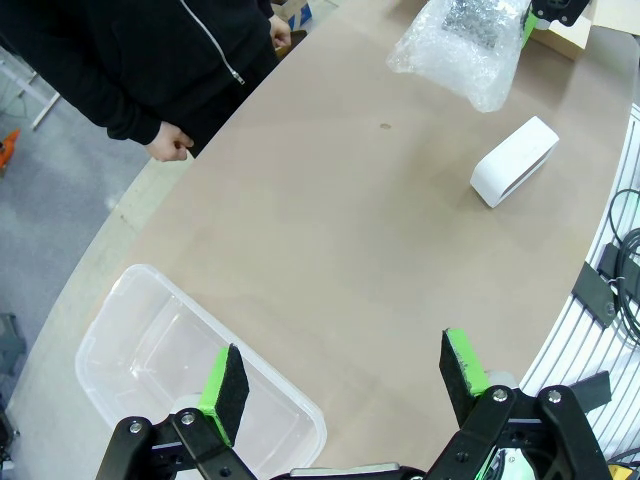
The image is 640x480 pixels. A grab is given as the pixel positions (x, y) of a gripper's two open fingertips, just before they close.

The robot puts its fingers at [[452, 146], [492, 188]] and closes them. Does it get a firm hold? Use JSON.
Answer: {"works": false, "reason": "finger_hits_object"}

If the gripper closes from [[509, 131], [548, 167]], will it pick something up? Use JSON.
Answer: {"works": true}

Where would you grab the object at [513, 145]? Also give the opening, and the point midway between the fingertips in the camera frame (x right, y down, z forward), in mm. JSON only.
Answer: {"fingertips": [[496, 144], [532, 179]], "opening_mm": 69, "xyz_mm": [264, -111, 428]}

